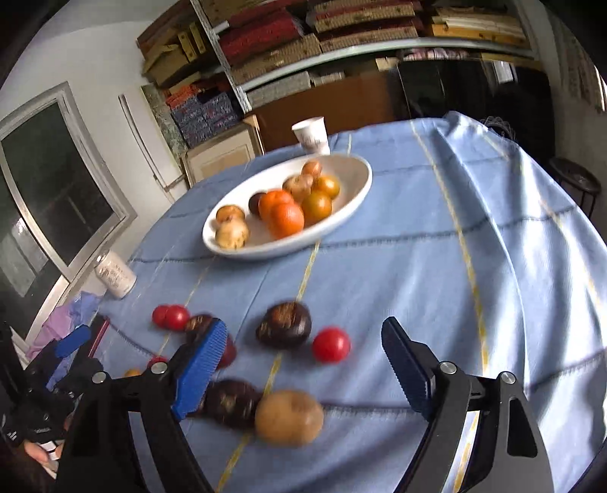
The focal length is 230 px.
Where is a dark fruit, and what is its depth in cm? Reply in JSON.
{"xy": [285, 327], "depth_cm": 17.3}
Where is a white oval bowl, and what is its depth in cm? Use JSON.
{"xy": [353, 171], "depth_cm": 32.4}
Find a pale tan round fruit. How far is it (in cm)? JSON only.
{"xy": [289, 418], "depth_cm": 11.3}
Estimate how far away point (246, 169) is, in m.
0.612
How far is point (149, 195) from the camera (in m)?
1.267
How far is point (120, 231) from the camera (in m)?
1.089
